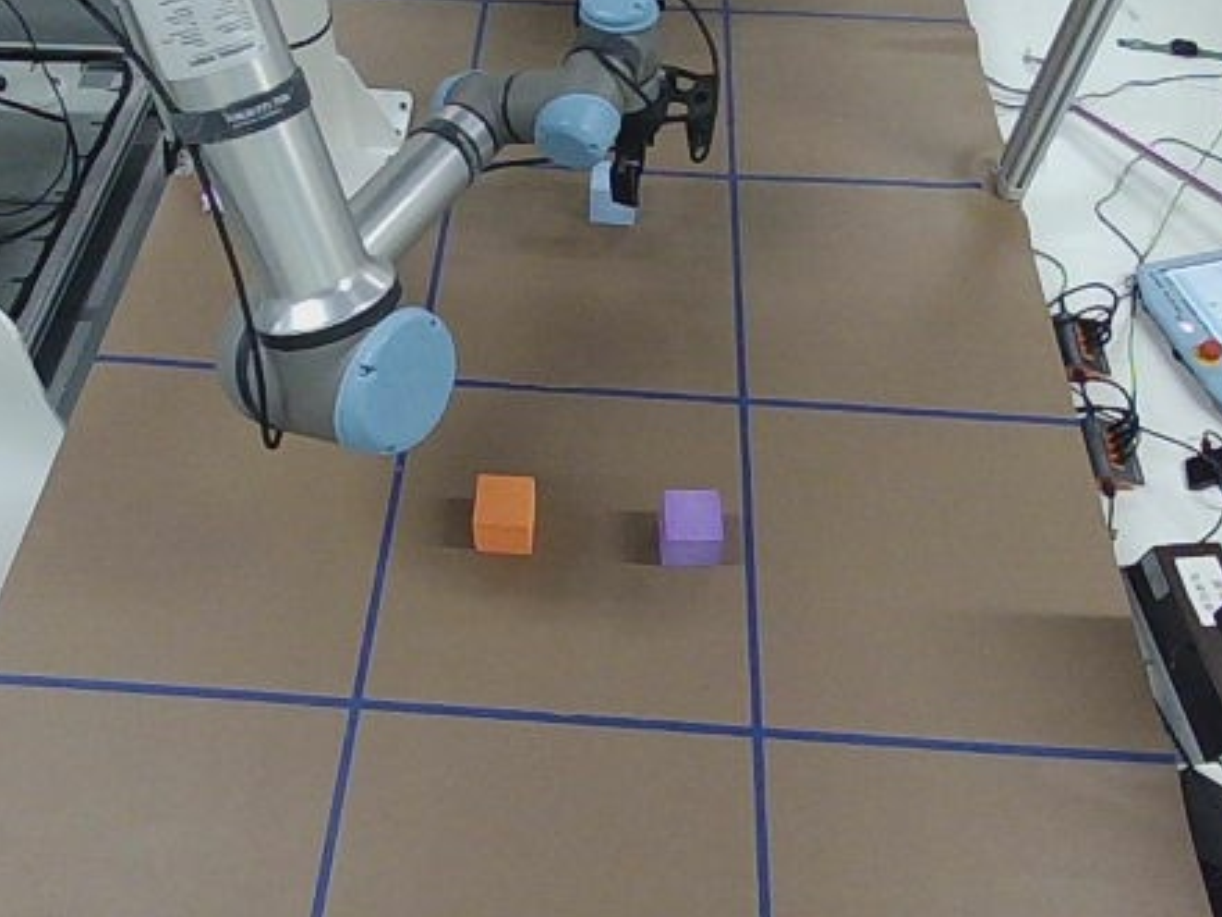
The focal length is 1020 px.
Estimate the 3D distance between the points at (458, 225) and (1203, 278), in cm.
106.6
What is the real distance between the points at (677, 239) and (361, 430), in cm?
74.6
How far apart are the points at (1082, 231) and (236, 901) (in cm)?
144.0
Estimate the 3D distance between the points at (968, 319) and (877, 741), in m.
0.576
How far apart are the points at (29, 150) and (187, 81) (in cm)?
221.3
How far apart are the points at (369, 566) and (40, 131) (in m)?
2.036
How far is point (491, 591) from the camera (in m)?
1.090
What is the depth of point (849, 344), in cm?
128.2
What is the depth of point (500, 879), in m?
0.928
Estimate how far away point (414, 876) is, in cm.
92.8
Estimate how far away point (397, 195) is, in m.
0.980
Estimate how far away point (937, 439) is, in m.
1.204
